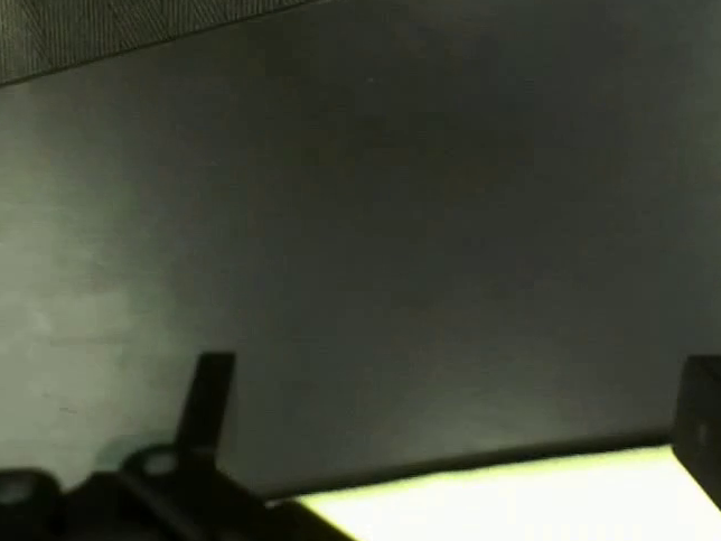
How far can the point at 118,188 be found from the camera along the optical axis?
45.4 cm

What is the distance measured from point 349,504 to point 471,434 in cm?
8.6

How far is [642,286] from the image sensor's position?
17.15 inches

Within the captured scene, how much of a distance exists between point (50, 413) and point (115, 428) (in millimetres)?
43

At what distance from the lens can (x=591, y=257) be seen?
0.43 m

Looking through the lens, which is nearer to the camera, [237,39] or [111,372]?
[237,39]

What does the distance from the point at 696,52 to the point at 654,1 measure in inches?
1.23

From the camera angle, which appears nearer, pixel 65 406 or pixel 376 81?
pixel 376 81

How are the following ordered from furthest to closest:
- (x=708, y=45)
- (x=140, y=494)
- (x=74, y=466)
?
(x=74, y=466) > (x=708, y=45) > (x=140, y=494)

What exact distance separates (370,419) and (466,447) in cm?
5.7

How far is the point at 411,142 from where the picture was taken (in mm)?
427

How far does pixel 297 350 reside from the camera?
18.53 inches

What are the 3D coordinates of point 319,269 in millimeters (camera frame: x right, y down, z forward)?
(-23, -1, 454)

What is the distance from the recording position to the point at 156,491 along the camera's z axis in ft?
0.35

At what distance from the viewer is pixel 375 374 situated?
18.47 inches

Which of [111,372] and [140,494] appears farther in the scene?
[111,372]

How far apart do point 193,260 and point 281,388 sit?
0.09 meters

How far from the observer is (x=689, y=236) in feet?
1.40

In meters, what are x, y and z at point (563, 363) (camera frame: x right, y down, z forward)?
(0.109, 0.050, 0.453)

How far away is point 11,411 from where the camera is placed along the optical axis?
0.51m

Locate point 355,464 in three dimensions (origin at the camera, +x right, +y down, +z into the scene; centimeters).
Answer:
(-0.4, 11.5, 48.8)

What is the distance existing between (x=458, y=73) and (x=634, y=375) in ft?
0.61

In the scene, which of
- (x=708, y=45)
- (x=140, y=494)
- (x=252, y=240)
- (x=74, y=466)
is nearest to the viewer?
(x=140, y=494)
